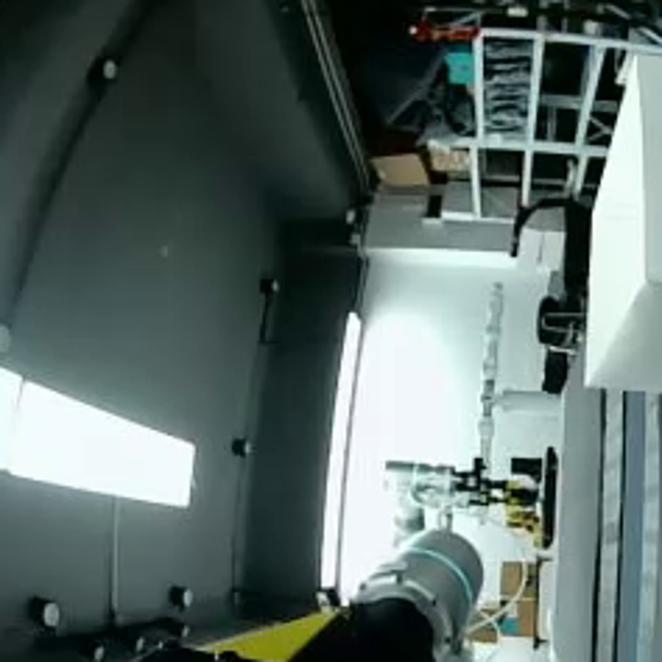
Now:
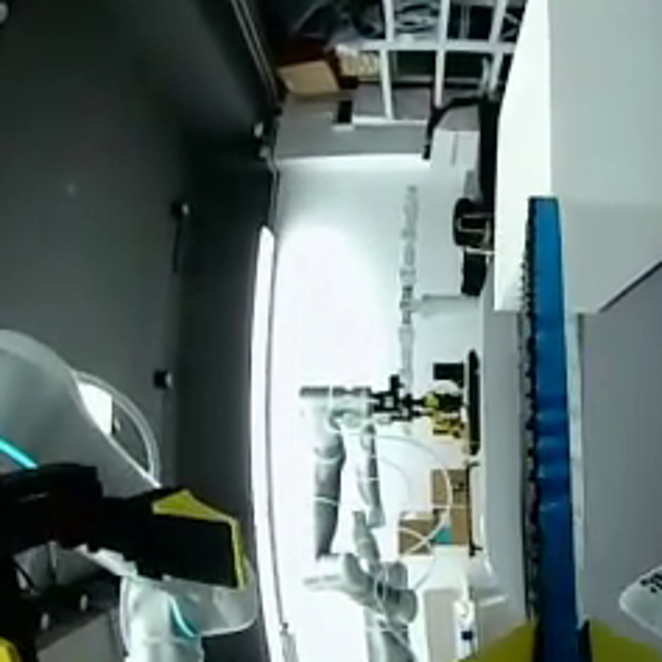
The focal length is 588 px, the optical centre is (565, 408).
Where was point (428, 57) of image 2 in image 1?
[516, 157]
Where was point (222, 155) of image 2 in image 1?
[313, 239]
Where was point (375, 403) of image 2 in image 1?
[458, 482]
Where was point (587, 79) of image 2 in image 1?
out of view
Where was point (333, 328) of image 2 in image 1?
[414, 415]
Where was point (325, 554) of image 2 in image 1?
hidden
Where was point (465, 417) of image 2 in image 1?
[539, 511]
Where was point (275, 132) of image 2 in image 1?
[366, 220]
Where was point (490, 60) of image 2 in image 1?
[575, 162]
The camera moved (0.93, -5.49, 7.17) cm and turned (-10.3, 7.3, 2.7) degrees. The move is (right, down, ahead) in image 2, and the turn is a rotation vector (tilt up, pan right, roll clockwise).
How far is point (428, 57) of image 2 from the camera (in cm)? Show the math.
In image 1: (516, 157)
Lens distortion: too large to triangulate
Depth ≈ 395.8 cm
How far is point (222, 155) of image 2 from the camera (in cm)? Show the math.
In image 1: (313, 239)
Lens distortion: too large to triangulate
Depth ≈ 422.8 cm
